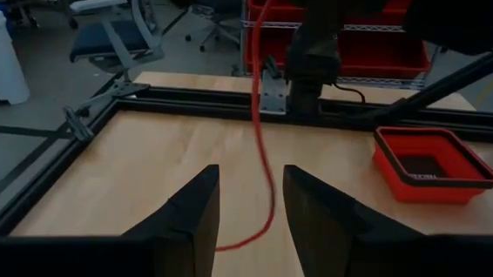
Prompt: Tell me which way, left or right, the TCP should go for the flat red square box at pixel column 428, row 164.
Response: Right

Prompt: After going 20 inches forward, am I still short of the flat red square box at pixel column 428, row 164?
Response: Nope

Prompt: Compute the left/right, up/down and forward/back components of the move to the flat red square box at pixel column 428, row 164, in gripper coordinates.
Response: 11.6 inches to the right / 5.4 inches down / 11.2 inches forward

